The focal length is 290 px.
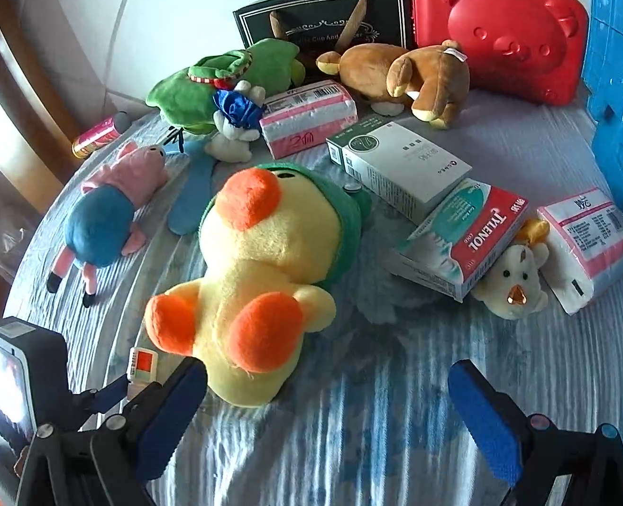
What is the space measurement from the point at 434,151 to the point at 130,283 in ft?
1.169

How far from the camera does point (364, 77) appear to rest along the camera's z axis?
305mm

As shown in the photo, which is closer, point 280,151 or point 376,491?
point 376,491

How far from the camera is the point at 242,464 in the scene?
0.170 meters

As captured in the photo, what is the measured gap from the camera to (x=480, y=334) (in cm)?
18.8

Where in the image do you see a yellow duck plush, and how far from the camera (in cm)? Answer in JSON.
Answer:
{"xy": [255, 274], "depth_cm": 16.7}

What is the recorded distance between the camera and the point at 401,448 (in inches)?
6.20

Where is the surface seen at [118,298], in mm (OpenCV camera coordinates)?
(-225, 48, 283)

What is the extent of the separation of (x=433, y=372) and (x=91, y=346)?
14.14 inches

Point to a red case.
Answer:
(501, 32)

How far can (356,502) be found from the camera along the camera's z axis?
0.464 ft

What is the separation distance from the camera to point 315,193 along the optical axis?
0.191 meters

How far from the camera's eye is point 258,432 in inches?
7.21

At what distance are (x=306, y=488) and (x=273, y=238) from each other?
17.3 centimetres

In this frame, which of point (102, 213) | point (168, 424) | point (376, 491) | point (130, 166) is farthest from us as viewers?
point (130, 166)

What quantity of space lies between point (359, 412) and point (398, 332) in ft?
0.216

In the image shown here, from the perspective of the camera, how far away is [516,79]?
313 millimetres

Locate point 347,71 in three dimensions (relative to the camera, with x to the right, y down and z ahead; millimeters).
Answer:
(42, -231, 316)

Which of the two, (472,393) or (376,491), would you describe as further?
(376,491)
